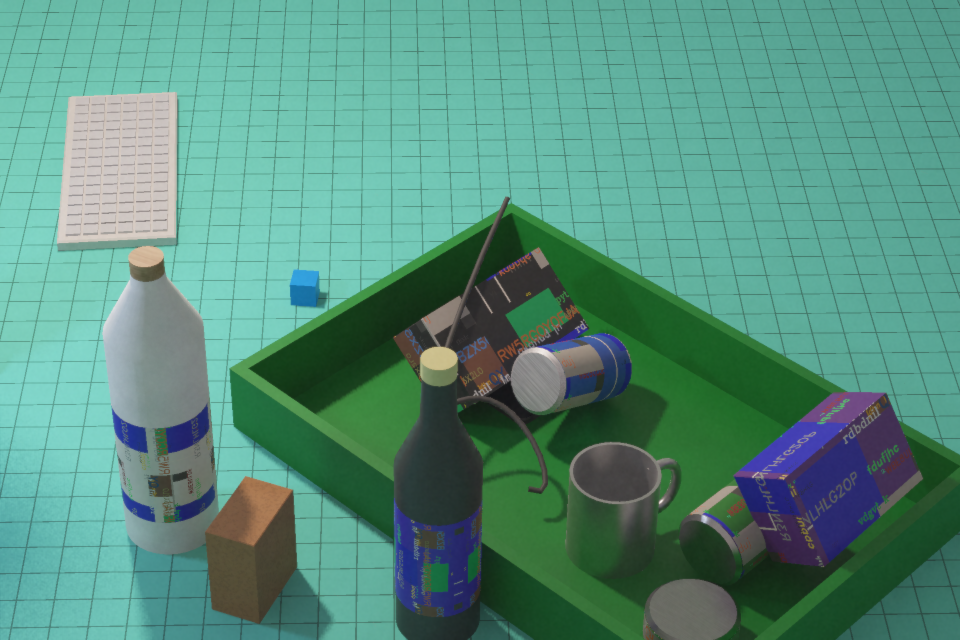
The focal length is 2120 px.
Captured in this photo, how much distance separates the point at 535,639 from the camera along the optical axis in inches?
74.26

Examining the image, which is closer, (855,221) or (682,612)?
(682,612)

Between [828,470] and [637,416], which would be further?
[637,416]

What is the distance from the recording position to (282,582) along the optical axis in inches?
75.85

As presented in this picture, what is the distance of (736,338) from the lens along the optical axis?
2.11 meters

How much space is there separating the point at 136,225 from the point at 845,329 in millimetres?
783

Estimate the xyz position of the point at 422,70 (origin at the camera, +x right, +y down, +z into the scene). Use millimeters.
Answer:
(-72, -312, 2646)

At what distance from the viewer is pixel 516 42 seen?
270.3cm

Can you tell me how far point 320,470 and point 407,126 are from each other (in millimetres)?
645

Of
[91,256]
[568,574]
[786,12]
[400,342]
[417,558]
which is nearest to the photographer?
[417,558]

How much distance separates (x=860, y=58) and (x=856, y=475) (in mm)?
930

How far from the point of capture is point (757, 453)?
2085 mm

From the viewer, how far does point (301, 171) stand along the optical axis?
2.47 m

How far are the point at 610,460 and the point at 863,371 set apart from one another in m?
0.37

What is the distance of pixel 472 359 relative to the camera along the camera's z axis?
6.814 ft

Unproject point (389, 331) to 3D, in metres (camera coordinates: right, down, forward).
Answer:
(-0.094, 0.012, 2.210)

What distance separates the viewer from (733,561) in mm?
1900
